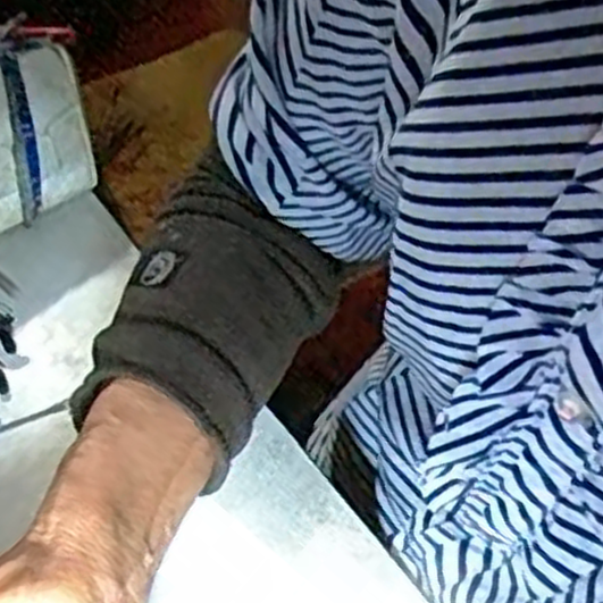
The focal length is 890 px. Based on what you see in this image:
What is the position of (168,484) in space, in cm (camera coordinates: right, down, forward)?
(-4.4, 6.0, 28.7)

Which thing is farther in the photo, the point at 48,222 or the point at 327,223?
the point at 48,222

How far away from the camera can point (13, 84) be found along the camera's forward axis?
44.4cm

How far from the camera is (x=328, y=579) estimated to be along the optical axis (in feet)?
1.043

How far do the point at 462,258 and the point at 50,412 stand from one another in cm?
21.4

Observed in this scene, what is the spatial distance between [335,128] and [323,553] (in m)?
0.154

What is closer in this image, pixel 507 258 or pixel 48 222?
pixel 507 258

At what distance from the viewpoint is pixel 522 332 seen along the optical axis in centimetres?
22.2

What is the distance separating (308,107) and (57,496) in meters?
0.159

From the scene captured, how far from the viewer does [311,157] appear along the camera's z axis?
0.336 m

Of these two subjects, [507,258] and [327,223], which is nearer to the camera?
[507,258]

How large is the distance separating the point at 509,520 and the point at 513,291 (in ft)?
0.259

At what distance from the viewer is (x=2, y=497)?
0.343 metres

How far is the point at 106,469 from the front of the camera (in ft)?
0.871

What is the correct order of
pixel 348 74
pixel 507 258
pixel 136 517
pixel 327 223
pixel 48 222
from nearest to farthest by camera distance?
pixel 507 258 → pixel 136 517 → pixel 348 74 → pixel 327 223 → pixel 48 222

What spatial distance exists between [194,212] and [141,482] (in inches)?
4.79

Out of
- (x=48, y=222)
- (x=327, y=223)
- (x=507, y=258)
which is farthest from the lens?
(x=48, y=222)

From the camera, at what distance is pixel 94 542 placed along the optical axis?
0.795 feet

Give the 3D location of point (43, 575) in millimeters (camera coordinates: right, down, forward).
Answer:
(-68, 72, 226)

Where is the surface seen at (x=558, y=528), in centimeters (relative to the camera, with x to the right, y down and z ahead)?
(7.0, 6.2, 24.0)

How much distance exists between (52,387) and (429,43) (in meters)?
0.223

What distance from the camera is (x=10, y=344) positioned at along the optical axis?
0.402m

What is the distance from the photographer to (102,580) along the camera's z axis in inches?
9.28
